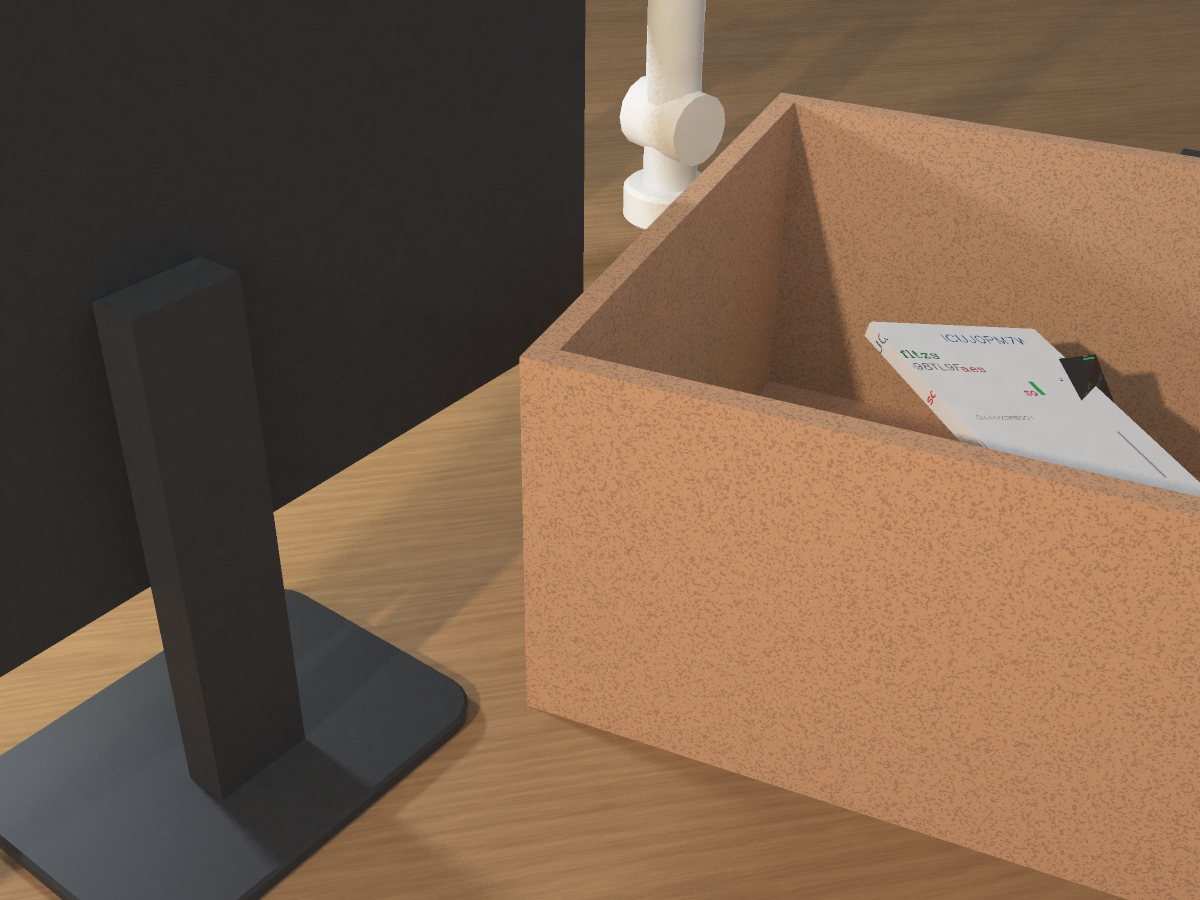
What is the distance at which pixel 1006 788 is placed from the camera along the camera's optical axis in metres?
0.671

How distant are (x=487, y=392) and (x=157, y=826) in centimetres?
44.9

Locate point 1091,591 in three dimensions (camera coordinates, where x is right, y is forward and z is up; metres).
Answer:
(0.207, 0.598, -0.060)

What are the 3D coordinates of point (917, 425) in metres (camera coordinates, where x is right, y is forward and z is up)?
(0.228, 1.020, 0.018)

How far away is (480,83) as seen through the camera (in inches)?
28.17

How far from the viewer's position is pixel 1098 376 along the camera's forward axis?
0.828m

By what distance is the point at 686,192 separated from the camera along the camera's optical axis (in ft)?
2.694

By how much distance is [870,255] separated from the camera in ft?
3.229

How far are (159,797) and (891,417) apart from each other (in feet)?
1.878

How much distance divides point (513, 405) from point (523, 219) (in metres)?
0.276

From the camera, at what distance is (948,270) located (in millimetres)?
967

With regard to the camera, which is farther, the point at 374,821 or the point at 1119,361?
the point at 1119,361

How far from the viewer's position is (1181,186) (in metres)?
0.876

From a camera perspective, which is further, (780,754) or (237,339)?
(780,754)

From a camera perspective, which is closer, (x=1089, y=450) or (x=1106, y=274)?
(x=1089, y=450)

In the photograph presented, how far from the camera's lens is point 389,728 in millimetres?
750

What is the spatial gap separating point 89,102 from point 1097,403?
554 millimetres

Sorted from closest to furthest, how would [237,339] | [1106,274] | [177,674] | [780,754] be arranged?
1. [237,339]
2. [177,674]
3. [780,754]
4. [1106,274]

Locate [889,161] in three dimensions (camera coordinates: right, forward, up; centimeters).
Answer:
(19.3, 94.4, 19.2)

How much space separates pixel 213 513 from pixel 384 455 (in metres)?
0.354

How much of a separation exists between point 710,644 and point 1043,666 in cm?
16.0

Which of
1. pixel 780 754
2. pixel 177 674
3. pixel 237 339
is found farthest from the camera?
pixel 780 754

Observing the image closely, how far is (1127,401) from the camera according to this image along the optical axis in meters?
0.962
